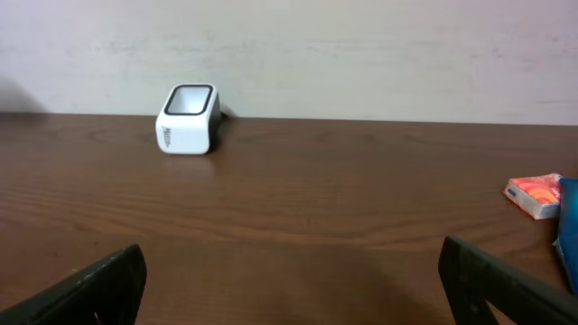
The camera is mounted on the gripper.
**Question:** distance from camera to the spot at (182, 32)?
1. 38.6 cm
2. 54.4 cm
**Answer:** 2

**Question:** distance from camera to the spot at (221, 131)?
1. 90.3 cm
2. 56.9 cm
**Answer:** 2

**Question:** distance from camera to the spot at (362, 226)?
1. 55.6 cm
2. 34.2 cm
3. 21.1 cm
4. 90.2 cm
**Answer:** 2

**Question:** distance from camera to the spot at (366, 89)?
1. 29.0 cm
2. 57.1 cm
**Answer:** 2

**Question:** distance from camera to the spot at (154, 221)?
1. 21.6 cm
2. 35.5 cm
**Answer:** 2

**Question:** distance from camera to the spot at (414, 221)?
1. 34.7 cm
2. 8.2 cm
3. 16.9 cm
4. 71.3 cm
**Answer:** 1

